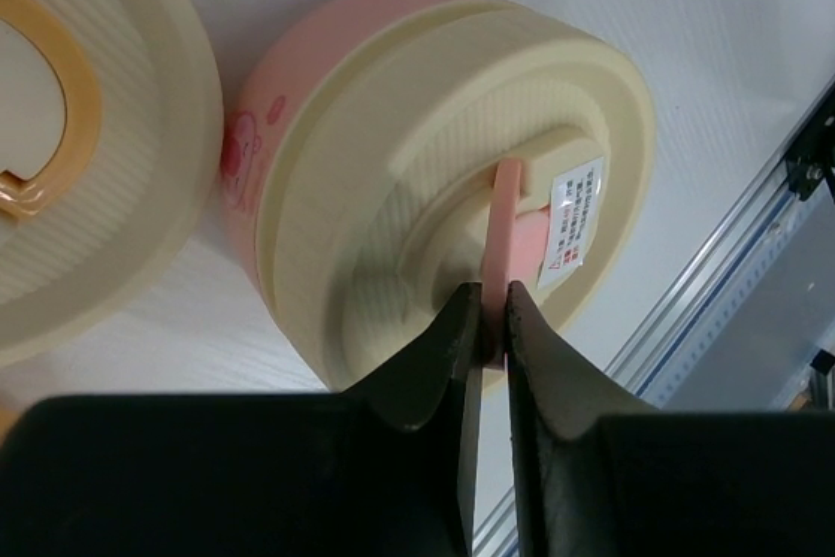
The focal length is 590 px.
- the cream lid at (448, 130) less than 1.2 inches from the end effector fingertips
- no
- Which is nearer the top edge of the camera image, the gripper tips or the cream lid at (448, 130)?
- the cream lid at (448, 130)
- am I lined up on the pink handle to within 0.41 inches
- no
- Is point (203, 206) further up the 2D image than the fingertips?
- yes
